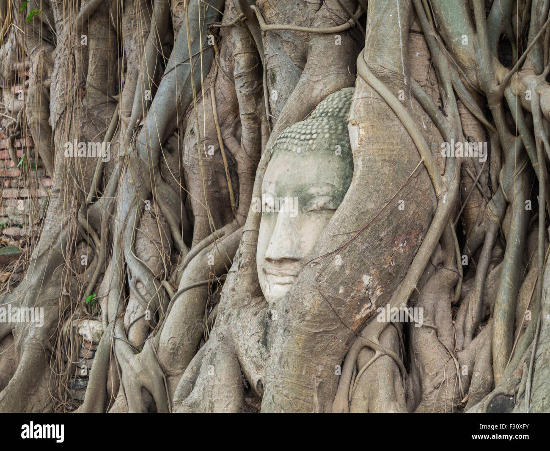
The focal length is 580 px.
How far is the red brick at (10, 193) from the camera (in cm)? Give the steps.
Edge pixels: (1, 193), (18, 193)
Physical span ≈ 12.6 cm
Apparent span = 18 - 1 = 17 px
Depth = focal length · physical span / apparent span = 580 · 12.6 / 17 = 429.9 cm
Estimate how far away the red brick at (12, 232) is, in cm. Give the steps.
Edge pixels: (2, 232), (25, 232)
Physical span ≈ 16.8 cm
Apparent span = 25 - 2 = 23 px
Depth = focal length · physical span / apparent span = 580 · 16.8 / 23 = 423.7 cm
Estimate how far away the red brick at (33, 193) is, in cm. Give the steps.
Edge pixels: (19, 193), (47, 193)
Physical span ≈ 20.3 cm
Apparent span = 47 - 19 = 28 px
Depth = focal length · physical span / apparent span = 580 · 20.3 / 28 = 420.5 cm
